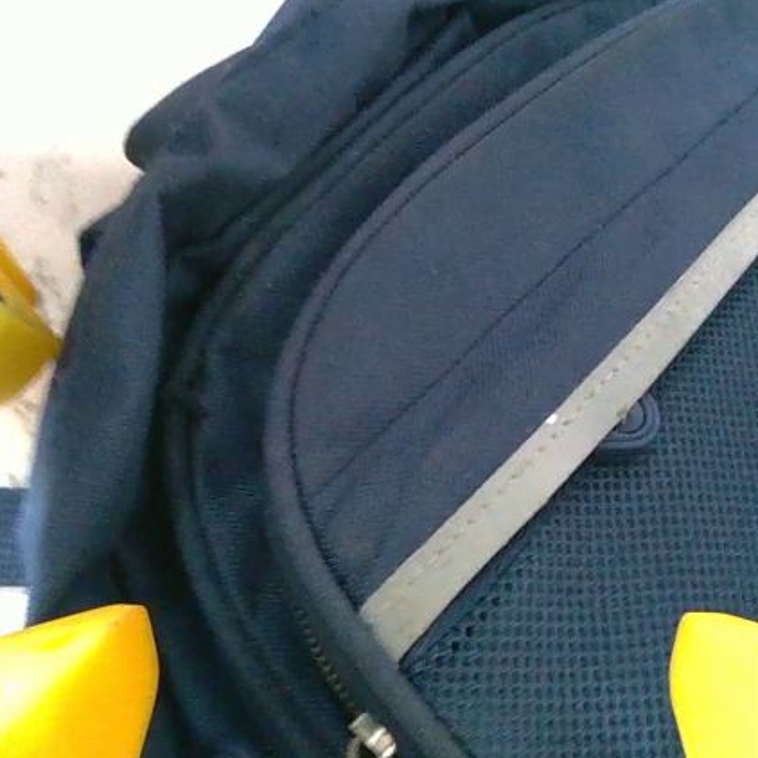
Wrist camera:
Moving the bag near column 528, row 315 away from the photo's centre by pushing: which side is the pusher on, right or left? left
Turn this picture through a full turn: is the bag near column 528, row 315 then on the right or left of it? right
